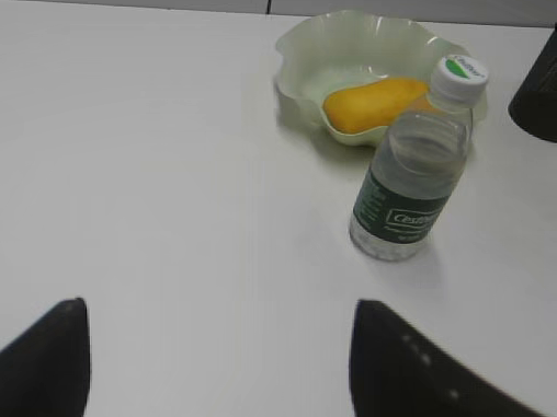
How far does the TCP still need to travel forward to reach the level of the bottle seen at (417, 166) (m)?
0.249 m
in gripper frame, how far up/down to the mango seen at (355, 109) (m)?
down by 0.035 m
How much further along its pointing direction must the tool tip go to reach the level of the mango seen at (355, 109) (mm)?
399 mm
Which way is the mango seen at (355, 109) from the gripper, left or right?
right
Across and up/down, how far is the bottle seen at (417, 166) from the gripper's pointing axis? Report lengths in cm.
right by 13.9 cm and down by 4.2 cm
